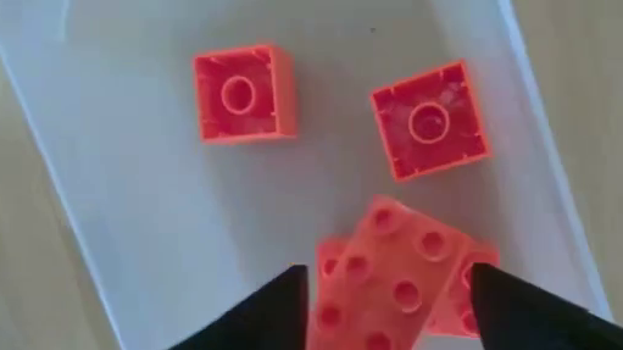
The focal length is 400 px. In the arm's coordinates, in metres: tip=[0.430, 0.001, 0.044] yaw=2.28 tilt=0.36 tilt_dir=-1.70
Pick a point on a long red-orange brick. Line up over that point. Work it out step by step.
Long red-orange brick: pixel (383, 309)
Spot straight below the gripper: (398, 275)
Gap right in the image ≈ -0.004 m
Gap up in the image ≈ -0.010 m
Image right, in the arm's axes = (cos(yaw), sin(yaw)) = (cos(2.28), sin(2.28)) = (-0.651, 0.759)
Image up, in the arm's axes = (-sin(yaw), cos(yaw)) = (-0.759, -0.651)
Move = gap right × image right + gap up × image up = -0.004 × (-0.651, 0.759) + (-0.010) × (-0.759, -0.651) = (0.010, 0.003) m
New position = tip + move = (0.430, 0.001) + (0.010, 0.003) = (0.440, 0.004) m
Distance to move = √(0.010² + 0.003²) = 0.010 m
Lined up before moving (within 0.02 m)? 0.010 < 0.02, so yes
